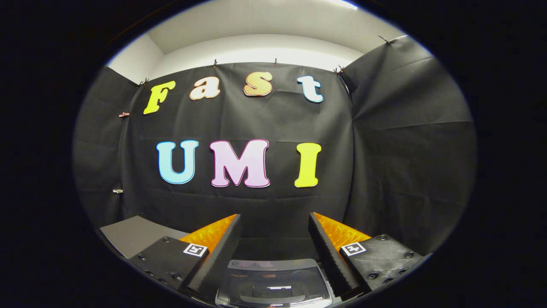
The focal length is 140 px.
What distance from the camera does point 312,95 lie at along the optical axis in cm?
88.0

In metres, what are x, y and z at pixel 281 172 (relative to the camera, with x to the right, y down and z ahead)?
(0.034, 0.084, 0.817)

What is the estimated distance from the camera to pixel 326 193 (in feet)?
2.73

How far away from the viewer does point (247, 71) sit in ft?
2.74

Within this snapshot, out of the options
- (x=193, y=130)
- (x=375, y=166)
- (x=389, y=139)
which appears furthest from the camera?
(x=193, y=130)

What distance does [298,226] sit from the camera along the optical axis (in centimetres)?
80.0

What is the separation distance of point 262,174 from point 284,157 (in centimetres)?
17.6

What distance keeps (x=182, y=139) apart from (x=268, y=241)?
0.94m

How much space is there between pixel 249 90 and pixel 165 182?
91.6 cm

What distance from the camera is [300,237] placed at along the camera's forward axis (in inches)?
31.30

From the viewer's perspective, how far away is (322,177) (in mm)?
841

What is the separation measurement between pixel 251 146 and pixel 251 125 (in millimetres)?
155

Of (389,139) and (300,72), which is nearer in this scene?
(389,139)

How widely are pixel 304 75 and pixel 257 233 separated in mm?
1345

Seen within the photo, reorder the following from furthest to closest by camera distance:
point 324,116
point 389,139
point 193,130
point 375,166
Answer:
point 324,116 > point 193,130 > point 375,166 > point 389,139

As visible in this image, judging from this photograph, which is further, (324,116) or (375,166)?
(324,116)

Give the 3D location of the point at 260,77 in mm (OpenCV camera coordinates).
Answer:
(-112, -682, 844)

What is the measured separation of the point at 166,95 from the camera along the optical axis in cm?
71.8

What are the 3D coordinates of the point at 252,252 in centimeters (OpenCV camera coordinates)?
(-16.3, 73.0, 75.1)

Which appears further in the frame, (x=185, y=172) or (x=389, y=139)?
(x=185, y=172)

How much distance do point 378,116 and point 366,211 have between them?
2.186ft

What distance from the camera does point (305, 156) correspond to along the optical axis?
2.749 feet

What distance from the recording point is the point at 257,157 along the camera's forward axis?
0.81 m
